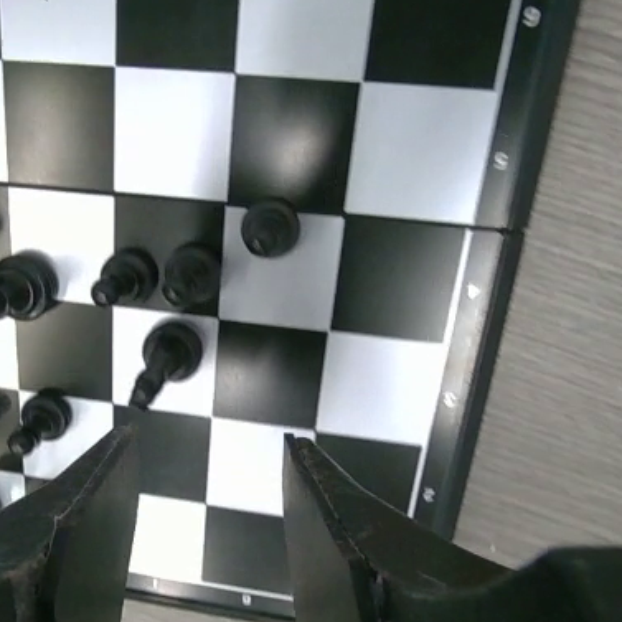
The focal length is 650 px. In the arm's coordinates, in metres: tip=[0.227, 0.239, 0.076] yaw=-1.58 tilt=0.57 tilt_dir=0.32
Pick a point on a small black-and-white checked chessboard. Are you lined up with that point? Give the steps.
Small black-and-white checked chessboard: at (103, 113)
Where the gripper would land: (243, 383)
Offset right in the image ≈ -0.038 m
Offset up in the image ≈ 0.075 m
Image right, in the arm's axes = (cos(yaw), sin(yaw)) = (cos(-1.58), sin(-1.58)) = (-0.009, -1.000)
Image up, in the arm's axes = (-sin(yaw), cos(yaw)) = (1.000, -0.009)
Move = offset right × image right + offset up × image up = -0.038 × (-0.009, -1.000) + 0.075 × (1.000, -0.009) = (0.075, 0.037) m
New position = tip + move = (0.227, 0.239) + (0.075, 0.037) = (0.302, 0.276) m
Distance to move = √(0.075² + 0.037²) = 0.084 m
Lined up (within 0.02 m)? 0.084 ≥ 0.02, so no
